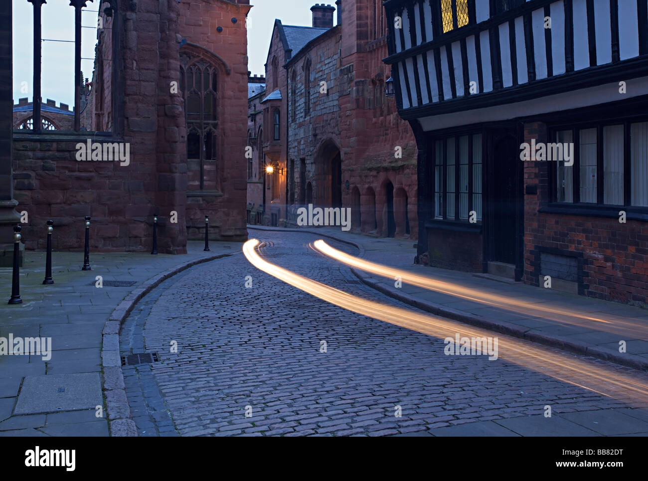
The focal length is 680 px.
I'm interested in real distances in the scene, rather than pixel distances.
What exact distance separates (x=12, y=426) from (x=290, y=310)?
5650mm

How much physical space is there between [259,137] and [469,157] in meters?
38.7

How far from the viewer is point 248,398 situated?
5.64 metres

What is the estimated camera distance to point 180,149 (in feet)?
56.9

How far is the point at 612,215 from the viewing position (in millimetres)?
10297

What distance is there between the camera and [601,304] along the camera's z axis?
1021 centimetres

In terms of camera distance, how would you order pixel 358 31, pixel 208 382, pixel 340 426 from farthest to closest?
pixel 358 31
pixel 208 382
pixel 340 426

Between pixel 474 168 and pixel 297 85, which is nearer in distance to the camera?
pixel 474 168

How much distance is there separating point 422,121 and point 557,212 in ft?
16.9

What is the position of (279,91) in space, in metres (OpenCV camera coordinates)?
(-2.93, -9.75, 44.38)

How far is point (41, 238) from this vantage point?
16.5 metres

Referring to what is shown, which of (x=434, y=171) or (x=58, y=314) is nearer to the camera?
(x=58, y=314)

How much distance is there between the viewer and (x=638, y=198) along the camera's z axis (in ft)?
33.1

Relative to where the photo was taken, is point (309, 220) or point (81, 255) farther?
point (309, 220)

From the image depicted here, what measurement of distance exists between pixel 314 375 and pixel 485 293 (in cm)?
590

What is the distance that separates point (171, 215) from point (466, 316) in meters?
9.94

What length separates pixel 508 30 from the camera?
12234 mm

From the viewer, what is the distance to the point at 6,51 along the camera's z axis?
13.9m

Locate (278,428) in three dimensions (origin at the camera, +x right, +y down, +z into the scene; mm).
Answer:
(-328, 1353, 4867)

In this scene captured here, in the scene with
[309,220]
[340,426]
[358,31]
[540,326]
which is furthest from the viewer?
[309,220]

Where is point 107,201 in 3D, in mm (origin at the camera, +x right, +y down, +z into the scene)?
(-5403, -985, 16906)

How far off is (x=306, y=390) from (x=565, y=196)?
25.0ft

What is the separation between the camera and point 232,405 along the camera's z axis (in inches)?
214
